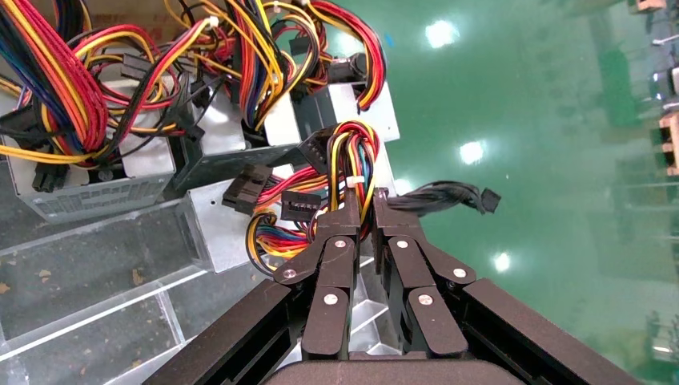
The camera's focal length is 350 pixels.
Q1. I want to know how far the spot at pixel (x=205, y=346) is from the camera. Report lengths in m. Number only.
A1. 0.075

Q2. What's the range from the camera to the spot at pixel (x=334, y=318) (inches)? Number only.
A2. 3.2

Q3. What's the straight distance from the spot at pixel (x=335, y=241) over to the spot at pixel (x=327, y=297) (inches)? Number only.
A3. 1.1

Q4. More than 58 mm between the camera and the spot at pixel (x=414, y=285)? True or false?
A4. true

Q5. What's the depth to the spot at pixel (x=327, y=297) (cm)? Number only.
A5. 9.0

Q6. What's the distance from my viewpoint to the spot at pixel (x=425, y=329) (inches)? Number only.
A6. 3.1

